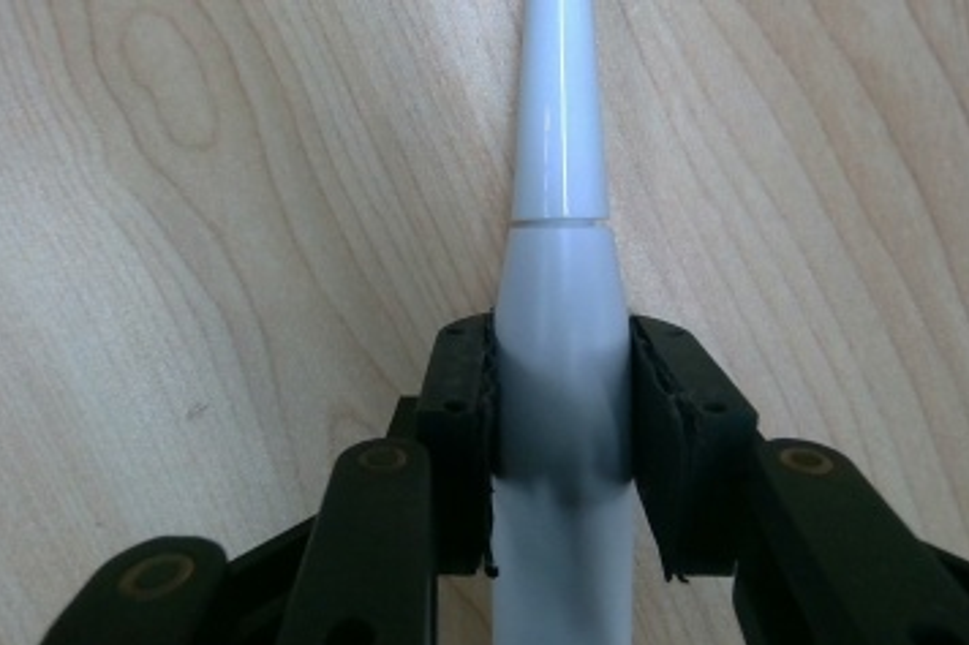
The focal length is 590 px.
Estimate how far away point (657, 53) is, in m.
0.10
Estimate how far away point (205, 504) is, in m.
0.11
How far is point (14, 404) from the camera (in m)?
0.11
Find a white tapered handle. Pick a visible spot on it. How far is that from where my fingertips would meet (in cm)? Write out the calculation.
Where the fingertips would meet: pixel (557, 360), depth ≈ 11.2 cm
White tapered handle: pixel (556, 164), depth ≈ 8.0 cm
Ahead = object depth - fingertip depth = 8.0 - 11.2 = -3.2 cm
Right of the fingertips ≈ -0.3 cm
Down from the fingertips ≈ -2.8 cm
Straight-line distance = √(ahead² + right² + down²) = √((-3.2)² + (-0.3)² + (-2.8)²) = 4.3 cm
